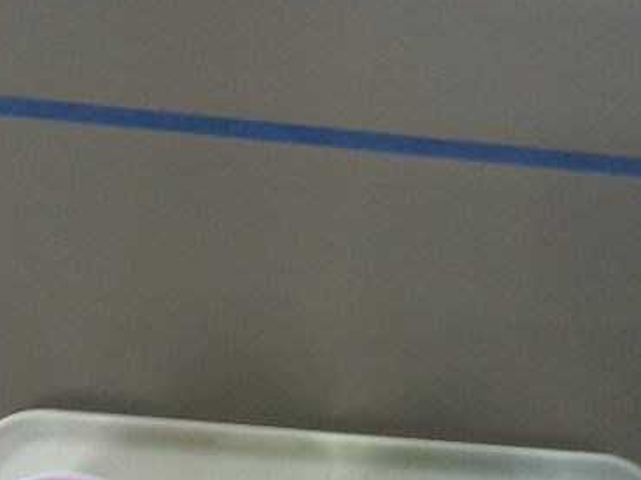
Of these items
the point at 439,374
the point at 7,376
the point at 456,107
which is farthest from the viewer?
the point at 456,107

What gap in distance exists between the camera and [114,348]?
355mm

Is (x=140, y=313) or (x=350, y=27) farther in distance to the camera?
(x=350, y=27)

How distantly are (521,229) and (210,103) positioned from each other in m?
0.16

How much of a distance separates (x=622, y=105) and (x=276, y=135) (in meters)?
0.17

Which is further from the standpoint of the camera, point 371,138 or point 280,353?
point 371,138

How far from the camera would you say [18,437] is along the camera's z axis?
1.107 ft

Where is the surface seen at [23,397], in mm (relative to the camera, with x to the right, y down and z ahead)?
(-129, 68, 345)

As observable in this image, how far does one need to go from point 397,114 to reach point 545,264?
100 mm

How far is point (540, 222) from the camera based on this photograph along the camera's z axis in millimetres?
395

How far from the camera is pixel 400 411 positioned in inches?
14.44

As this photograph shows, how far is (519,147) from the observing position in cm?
40.1

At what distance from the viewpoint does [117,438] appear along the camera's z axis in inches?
13.58

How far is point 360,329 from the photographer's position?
1.220 ft

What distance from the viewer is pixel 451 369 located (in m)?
0.37

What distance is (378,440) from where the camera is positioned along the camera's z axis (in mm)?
356

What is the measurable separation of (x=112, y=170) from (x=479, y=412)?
0.20m

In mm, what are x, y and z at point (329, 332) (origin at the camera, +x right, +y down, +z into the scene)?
(4, 42, 370)

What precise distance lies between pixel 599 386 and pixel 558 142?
11.8 centimetres

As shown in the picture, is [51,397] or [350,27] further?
[350,27]

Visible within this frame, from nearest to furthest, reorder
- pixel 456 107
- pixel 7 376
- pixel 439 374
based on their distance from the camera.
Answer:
pixel 7 376 < pixel 439 374 < pixel 456 107

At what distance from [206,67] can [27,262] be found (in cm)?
12.5

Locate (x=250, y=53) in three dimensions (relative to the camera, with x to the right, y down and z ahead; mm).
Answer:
(-34, -91, 392)
